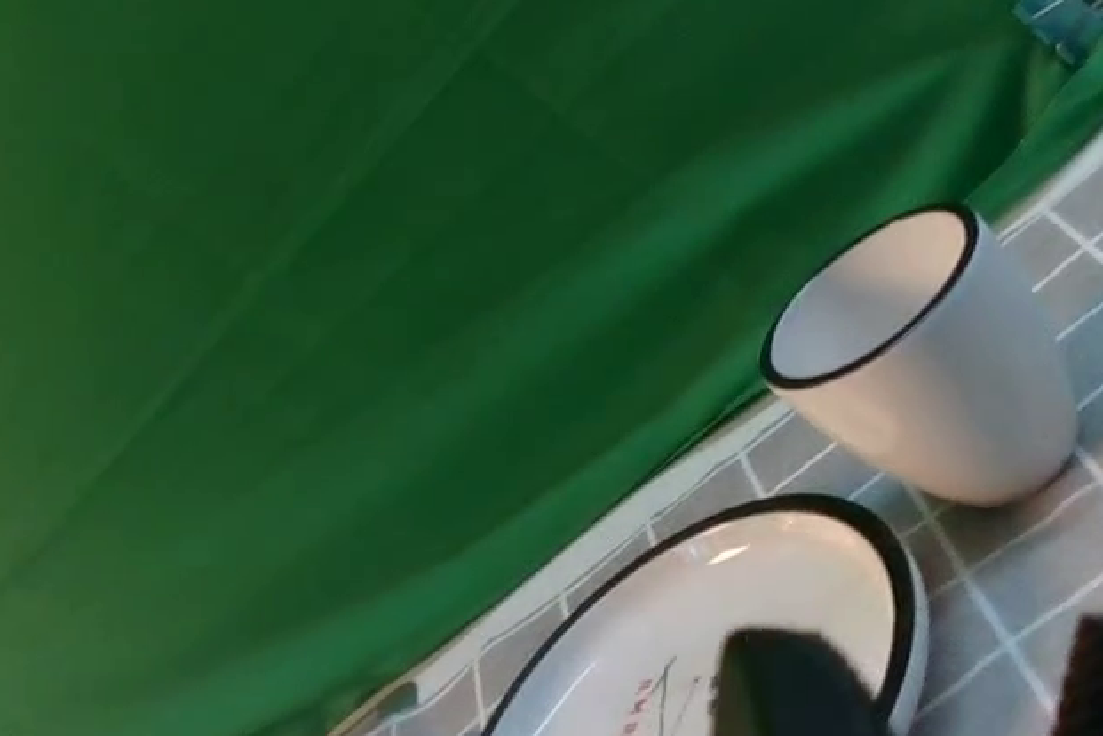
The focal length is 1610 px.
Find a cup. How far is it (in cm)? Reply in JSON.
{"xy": [910, 345], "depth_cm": 46.0}
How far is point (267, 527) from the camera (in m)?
0.718
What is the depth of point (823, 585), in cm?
52.2
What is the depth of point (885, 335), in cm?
50.2
